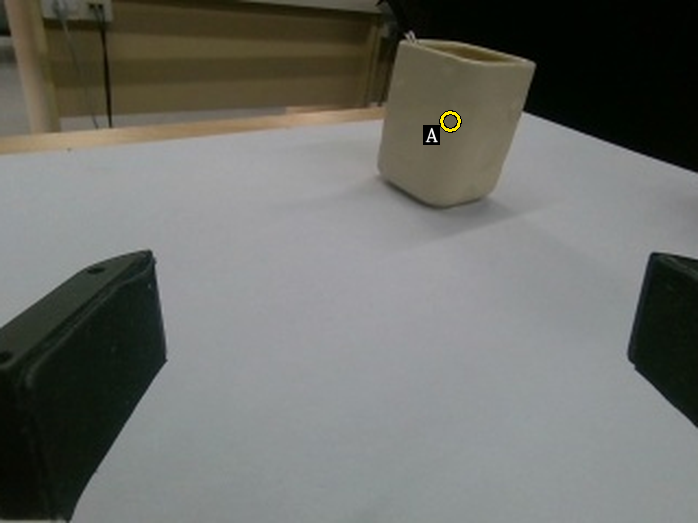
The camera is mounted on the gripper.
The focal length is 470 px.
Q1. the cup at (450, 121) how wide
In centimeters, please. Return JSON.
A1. {"answer_cm": 9.9}

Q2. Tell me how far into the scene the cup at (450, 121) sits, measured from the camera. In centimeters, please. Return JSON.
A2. {"answer_cm": 32.2}

